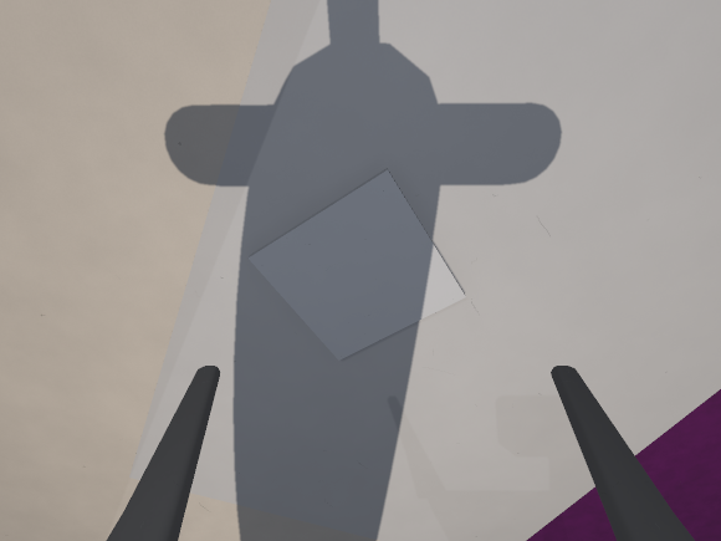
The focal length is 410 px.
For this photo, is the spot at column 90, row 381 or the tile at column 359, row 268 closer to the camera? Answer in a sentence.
The tile at column 359, row 268 is nearer the lens.
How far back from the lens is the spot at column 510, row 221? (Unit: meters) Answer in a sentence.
It's about 0.225 m away.
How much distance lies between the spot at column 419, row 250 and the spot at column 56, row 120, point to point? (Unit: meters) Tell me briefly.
About 0.194 m apart.
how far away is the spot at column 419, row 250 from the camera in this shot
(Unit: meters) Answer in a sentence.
The spot at column 419, row 250 sits about 0.229 m away.
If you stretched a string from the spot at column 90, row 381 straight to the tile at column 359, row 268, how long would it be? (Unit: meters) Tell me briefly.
Roughly 0.211 m.
